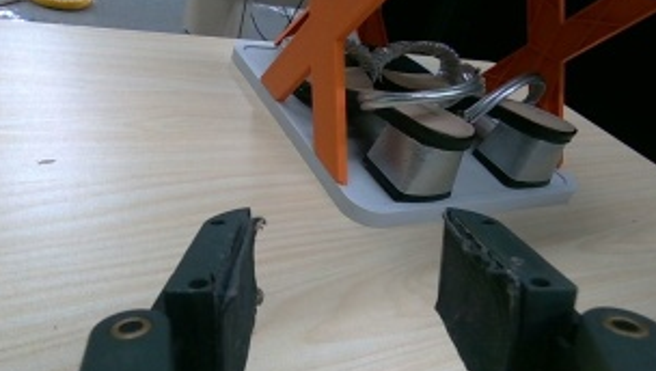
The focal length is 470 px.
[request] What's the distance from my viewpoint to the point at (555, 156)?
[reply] 37.0 cm
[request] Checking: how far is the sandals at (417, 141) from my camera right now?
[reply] 29.7 cm
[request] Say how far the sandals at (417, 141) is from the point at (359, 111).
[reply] 6.8 cm
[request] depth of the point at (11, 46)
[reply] 35.2 cm
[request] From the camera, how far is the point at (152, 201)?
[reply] 26.0 cm
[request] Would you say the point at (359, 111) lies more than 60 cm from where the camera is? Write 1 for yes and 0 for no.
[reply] 0
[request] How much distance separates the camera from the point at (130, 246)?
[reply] 23.0 cm
